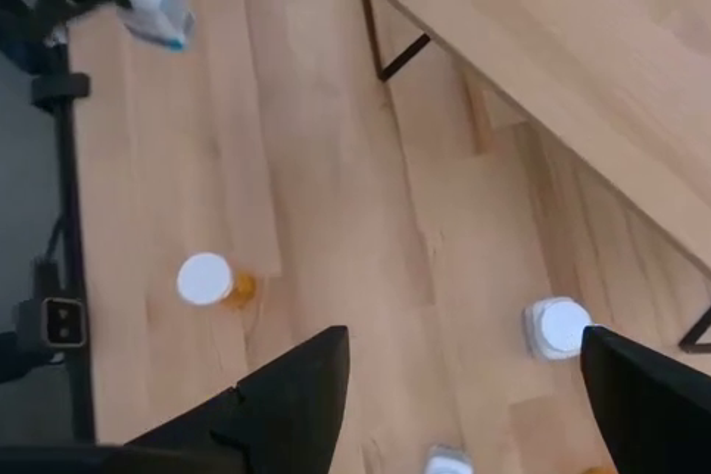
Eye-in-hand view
Gripper shoves the white cap at (205, 274) sideways, camera view: which way does it go, left or right? Answer: left
If the white cap at (205, 274) switched sides relative to the gripper, would it end up on the camera's right? Answer: yes
